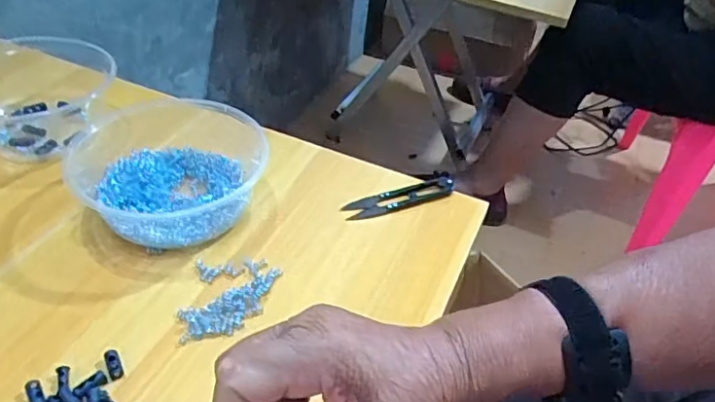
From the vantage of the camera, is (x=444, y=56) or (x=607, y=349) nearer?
(x=607, y=349)

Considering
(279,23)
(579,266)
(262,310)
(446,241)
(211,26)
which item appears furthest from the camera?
(279,23)

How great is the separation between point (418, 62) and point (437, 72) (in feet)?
1.209

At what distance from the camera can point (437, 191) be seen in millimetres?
498

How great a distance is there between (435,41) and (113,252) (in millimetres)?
1240

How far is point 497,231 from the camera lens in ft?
3.794

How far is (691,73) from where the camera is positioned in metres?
1.064

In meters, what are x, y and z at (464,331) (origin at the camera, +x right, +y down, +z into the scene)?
(0.057, 0.069, 0.293)

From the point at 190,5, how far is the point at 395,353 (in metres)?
0.835

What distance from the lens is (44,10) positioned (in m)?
0.706

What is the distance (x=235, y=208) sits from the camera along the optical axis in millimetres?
435

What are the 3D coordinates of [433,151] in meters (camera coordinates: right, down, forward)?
(0.194, -0.126, 1.410)

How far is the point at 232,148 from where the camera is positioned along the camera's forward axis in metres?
0.494

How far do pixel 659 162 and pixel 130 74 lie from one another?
4.234 feet

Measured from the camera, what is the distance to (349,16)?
57.92 inches

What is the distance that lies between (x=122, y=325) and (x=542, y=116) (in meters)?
0.891

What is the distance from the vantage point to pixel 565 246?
116.6 cm

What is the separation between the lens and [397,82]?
5.085 feet

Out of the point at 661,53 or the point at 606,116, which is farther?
the point at 606,116

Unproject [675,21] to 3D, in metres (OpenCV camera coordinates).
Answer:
(0.607, -0.341, 1.027)

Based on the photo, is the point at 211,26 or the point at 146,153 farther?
the point at 211,26

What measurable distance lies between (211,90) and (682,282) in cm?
92.4

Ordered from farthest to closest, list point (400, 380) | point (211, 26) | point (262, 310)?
point (211, 26), point (262, 310), point (400, 380)
